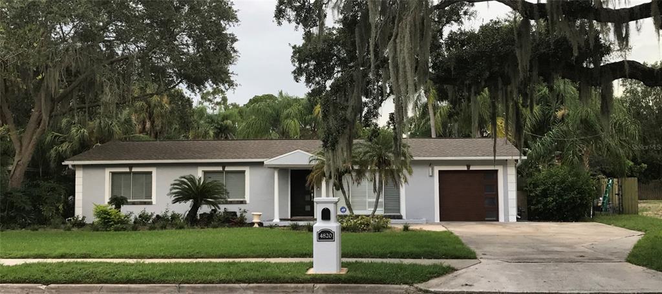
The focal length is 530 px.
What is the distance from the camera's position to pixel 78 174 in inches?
734

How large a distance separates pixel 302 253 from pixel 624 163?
18.3 m

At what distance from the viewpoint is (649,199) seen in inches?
1435

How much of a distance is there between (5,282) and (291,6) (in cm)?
734

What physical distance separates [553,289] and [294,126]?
24660 millimetres

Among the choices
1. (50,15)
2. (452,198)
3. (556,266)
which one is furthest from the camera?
(452,198)

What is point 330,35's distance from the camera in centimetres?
1273

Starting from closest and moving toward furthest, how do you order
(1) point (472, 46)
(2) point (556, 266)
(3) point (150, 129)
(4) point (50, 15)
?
(2) point (556, 266) < (1) point (472, 46) < (4) point (50, 15) < (3) point (150, 129)

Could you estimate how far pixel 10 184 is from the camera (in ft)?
59.9

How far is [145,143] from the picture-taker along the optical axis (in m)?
20.5

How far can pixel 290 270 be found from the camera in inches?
320

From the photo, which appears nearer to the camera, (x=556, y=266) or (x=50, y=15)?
(x=556, y=266)

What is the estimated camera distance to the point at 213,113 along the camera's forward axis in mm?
36688

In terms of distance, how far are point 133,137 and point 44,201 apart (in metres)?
7.06

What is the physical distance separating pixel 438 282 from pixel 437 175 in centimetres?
1098

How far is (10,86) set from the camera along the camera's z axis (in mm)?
17531

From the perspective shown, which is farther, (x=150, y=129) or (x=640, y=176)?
(x=640, y=176)

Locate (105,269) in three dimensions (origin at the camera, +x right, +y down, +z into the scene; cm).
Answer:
(-361, 196, 841)

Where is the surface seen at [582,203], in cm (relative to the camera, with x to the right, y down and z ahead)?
(862, 195, 1798)

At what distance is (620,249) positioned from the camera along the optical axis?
1077 centimetres

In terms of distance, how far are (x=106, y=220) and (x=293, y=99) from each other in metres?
19.5

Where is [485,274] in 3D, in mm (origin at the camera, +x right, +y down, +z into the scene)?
(2398, 1981, 8172)

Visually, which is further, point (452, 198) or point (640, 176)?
point (640, 176)
